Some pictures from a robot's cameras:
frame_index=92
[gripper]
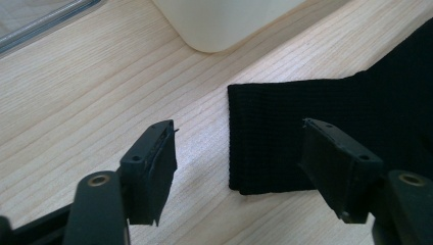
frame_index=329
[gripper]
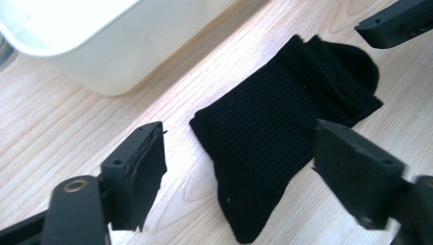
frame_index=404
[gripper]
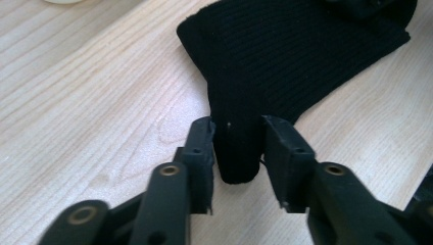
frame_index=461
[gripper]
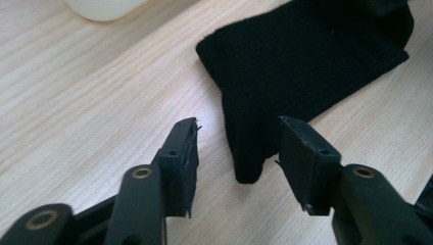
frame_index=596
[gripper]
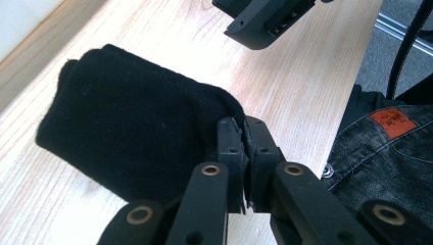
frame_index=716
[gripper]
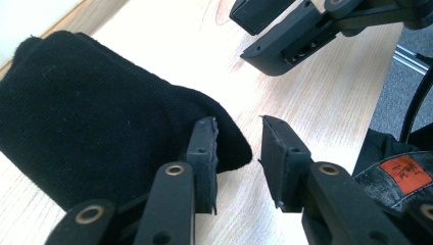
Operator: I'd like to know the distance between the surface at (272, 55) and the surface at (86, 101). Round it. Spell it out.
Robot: Nine centimetres
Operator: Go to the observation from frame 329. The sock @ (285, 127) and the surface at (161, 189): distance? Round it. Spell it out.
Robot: Eleven centimetres
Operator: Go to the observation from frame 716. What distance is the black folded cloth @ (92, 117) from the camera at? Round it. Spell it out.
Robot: Ten centimetres
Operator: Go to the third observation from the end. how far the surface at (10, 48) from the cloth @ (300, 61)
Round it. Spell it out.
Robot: Nineteen centimetres
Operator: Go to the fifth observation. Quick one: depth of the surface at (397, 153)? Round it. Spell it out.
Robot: Twenty-three centimetres
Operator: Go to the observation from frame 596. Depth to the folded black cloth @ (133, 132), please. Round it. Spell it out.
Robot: Nine centimetres
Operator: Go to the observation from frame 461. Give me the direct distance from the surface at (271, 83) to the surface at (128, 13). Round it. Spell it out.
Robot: Eleven centimetres
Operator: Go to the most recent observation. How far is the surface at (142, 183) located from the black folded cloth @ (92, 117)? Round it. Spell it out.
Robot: Four centimetres
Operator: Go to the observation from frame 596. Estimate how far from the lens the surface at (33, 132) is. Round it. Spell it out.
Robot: Fourteen centimetres
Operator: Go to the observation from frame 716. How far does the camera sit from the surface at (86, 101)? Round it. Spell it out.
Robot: Ten centimetres
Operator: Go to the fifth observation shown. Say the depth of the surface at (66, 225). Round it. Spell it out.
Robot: Thirteen centimetres
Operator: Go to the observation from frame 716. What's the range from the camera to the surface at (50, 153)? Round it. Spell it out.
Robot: Ten centimetres
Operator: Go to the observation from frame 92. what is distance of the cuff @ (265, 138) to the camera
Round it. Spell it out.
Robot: Fifteen centimetres
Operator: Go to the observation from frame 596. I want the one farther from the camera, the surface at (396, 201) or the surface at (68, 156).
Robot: The surface at (396, 201)
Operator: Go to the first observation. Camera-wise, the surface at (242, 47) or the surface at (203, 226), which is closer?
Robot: The surface at (203, 226)
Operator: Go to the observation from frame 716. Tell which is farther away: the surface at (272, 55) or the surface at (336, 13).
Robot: The surface at (272, 55)
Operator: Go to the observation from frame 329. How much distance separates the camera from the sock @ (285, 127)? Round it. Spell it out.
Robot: Seventeen centimetres
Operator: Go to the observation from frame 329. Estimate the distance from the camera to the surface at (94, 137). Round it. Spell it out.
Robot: Eighteen centimetres
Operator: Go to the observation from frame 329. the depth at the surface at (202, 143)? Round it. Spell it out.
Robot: Seventeen centimetres
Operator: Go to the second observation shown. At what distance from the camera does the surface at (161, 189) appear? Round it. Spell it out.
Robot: Seventeen centimetres
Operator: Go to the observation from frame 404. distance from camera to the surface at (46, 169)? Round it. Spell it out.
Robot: Eleven centimetres
